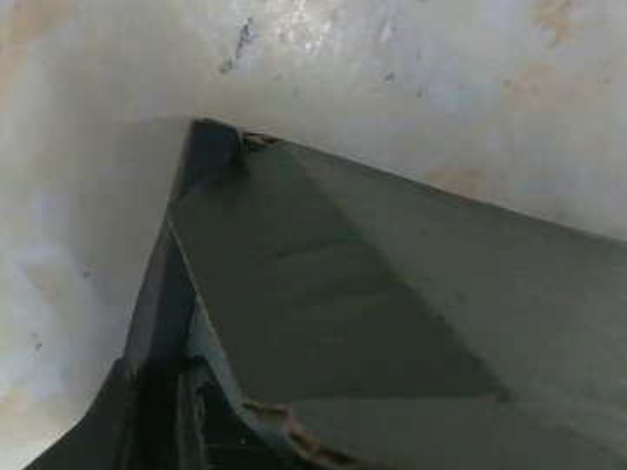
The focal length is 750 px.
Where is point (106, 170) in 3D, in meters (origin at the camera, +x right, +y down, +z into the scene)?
(-0.042, -0.013, 0.148)

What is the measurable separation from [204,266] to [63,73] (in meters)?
0.055

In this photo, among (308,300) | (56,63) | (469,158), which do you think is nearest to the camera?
(308,300)

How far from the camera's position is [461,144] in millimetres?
178

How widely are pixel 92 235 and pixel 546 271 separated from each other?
8.6cm

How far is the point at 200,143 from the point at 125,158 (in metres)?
0.015

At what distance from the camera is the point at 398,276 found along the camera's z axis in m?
0.102

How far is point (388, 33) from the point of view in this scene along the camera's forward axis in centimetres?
16.5

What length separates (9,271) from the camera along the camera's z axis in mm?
145

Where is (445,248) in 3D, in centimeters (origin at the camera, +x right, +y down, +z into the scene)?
(2.0, 0.2, 12.7)

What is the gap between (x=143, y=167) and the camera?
151 mm

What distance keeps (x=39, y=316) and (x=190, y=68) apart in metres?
0.060

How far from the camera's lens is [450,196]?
0.582 feet

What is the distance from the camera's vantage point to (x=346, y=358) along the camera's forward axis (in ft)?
0.282

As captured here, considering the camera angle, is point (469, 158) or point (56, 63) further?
point (469, 158)

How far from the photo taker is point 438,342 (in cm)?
8.7

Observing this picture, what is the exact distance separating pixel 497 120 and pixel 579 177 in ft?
0.091

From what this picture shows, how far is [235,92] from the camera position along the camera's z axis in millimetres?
155

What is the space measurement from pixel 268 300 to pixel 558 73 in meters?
0.112

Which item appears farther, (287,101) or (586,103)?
(586,103)

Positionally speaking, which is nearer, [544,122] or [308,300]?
[308,300]

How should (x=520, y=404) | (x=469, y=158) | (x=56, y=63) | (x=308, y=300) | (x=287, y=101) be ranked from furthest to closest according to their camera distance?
1. (x=469, y=158)
2. (x=287, y=101)
3. (x=56, y=63)
4. (x=308, y=300)
5. (x=520, y=404)

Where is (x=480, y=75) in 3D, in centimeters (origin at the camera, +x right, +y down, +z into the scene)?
(3.5, -3.5, 17.6)
